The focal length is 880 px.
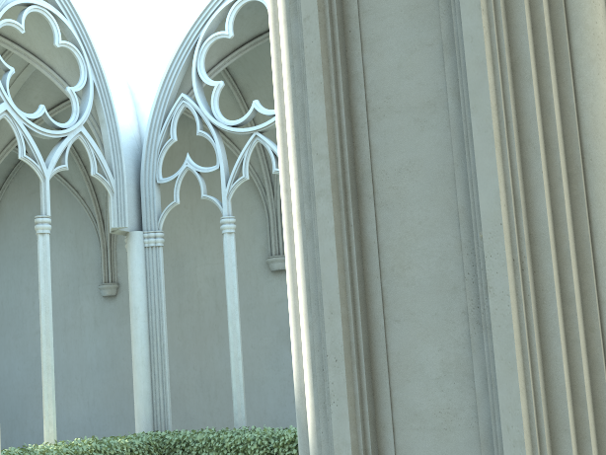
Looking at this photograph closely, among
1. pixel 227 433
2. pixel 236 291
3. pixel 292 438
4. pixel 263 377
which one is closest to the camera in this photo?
pixel 292 438

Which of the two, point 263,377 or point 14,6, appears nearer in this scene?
point 14,6

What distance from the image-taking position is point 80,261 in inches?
802

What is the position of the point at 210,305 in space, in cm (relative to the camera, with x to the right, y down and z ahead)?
(-194, 164, 1829)

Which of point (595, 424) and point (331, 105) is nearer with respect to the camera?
point (595, 424)

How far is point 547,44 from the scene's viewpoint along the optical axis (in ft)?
6.81

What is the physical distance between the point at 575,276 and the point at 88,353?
18974mm

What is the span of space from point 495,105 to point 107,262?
18.4m

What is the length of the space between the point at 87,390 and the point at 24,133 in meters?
9.40

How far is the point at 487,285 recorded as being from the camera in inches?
77.7

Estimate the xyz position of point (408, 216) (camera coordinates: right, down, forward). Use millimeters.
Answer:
(253, -25, 2155)

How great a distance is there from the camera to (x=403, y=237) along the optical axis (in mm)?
2154

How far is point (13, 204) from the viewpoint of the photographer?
71.5 feet

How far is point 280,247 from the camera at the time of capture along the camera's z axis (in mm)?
17412

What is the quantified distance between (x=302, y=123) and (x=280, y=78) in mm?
364

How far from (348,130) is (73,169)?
724 inches

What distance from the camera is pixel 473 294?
2.04 metres

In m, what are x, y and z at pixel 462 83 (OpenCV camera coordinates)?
(0.36, -0.33, 2.08)

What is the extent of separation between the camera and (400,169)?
2182mm

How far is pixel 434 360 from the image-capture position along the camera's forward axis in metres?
2.07

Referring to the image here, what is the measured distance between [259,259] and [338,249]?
15.7 metres

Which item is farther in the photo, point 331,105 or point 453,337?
point 331,105

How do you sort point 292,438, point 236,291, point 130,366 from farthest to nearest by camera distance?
point 130,366, point 236,291, point 292,438
